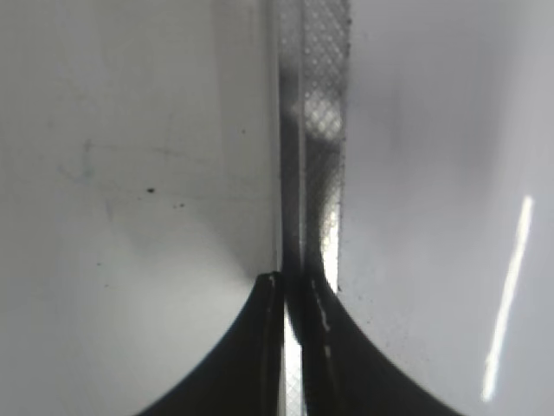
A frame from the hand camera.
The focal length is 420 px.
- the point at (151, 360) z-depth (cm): 13
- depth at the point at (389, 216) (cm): 12
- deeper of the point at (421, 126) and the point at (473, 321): point at (473, 321)
